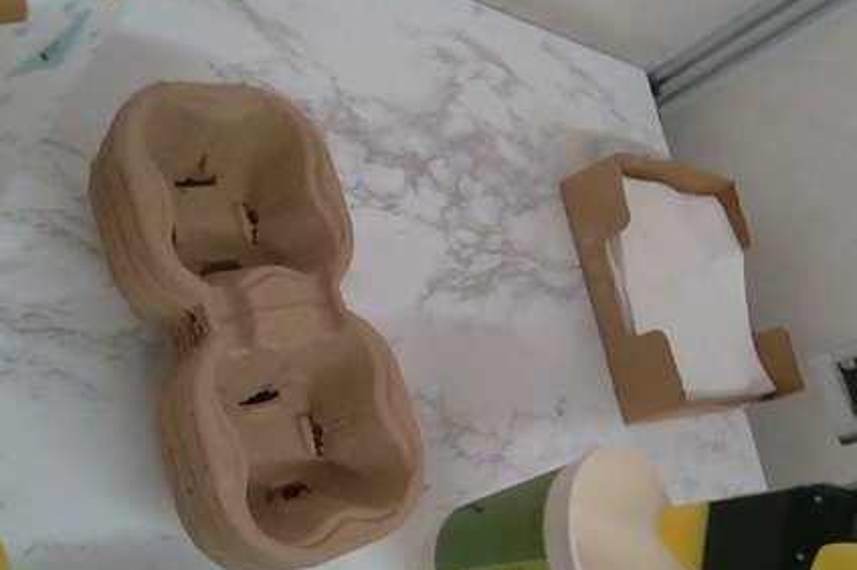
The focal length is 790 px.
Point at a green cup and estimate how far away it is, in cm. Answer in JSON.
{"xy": [554, 556], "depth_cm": 33.6}
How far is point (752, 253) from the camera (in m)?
0.814
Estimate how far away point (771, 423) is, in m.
0.780
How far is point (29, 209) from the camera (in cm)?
36.9
